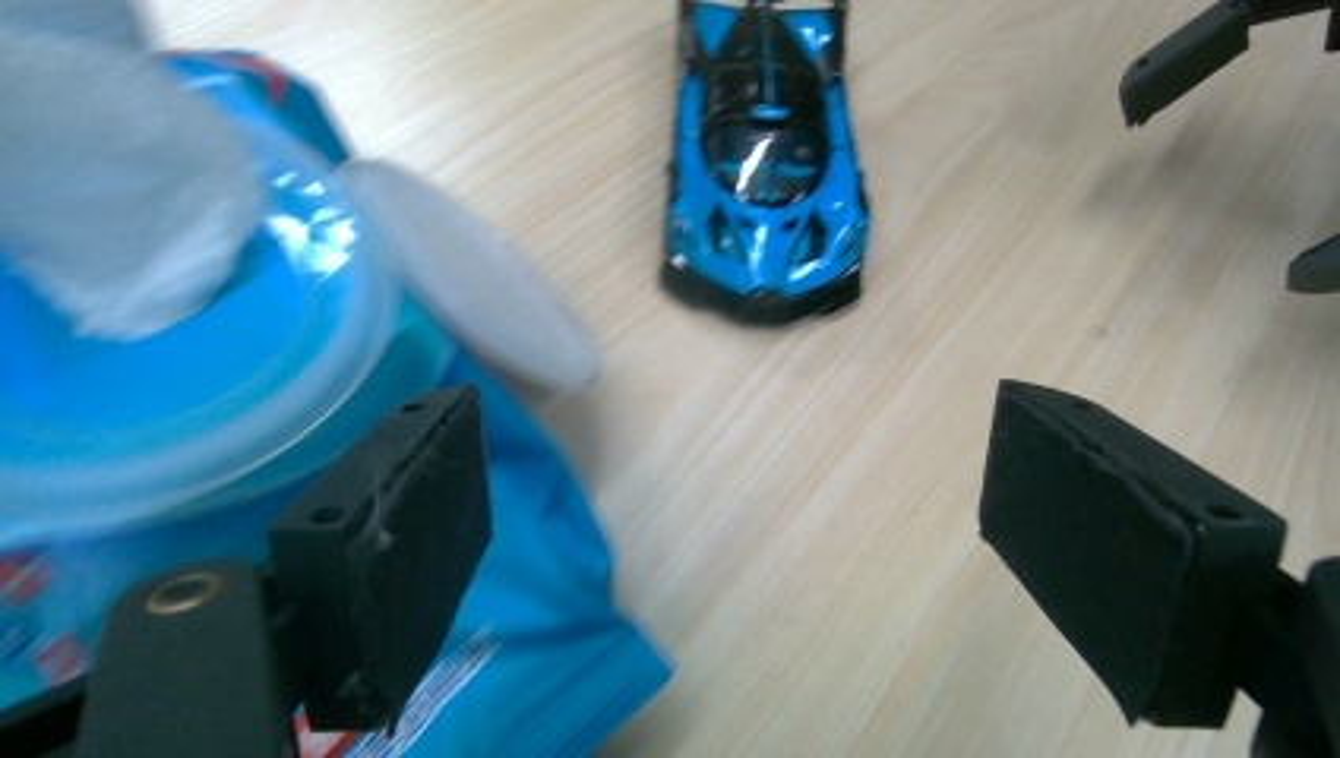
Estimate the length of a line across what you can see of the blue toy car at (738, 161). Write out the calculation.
Real size ≈ 6.1 cm
Opposite edges: (674, 161), (854, 161)
Size in pixels = 854 - 674 = 180 px
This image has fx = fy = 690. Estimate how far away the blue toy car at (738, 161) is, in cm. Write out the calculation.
Distance from the camera = focal length · real size / size in pixels = 690 · 6.1 / 180 = 23.4 cm
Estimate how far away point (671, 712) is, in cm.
16.3
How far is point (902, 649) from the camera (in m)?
0.173
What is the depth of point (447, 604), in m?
0.080
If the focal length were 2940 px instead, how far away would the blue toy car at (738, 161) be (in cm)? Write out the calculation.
Distance from the camera = focal length · real size / size in pixels = 2940 · 6.1 / 180 = 99.6 cm
